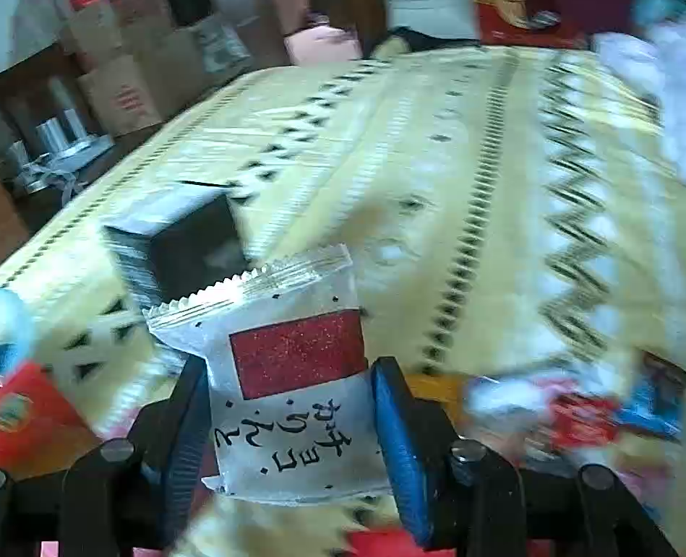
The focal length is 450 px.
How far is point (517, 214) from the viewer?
52.2 cm

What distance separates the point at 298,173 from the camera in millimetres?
712

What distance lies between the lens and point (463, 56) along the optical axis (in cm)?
102.7

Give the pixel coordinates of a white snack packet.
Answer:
(287, 388)

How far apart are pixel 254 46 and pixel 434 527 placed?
2.585m

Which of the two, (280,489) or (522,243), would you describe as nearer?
(280,489)

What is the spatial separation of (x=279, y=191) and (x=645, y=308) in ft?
1.767

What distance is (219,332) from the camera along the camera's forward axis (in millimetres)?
113

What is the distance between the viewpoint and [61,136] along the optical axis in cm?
137.3

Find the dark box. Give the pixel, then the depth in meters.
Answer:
(179, 249), 0.324 meters

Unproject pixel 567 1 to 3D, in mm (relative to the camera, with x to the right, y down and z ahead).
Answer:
(757, -870, 1094)

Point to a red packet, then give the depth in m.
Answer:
[20,415], 0.215 m

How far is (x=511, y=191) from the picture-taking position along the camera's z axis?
1.839 feet

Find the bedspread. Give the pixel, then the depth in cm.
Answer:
(512, 206), 53.7 cm

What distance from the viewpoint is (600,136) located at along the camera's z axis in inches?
24.39

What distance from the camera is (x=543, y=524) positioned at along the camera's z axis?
6.7cm

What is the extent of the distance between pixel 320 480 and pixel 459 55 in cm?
116.6

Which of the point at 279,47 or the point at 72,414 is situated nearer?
the point at 72,414

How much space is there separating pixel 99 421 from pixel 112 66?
62.10 inches

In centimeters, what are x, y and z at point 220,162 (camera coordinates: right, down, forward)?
(-23.4, -22.4, 81.5)

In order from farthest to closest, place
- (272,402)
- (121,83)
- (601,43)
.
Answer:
(121,83) → (601,43) → (272,402)
